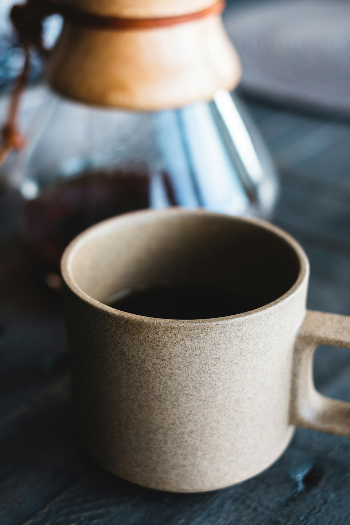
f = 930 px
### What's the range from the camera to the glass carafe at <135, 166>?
Around 44.7 centimeters.

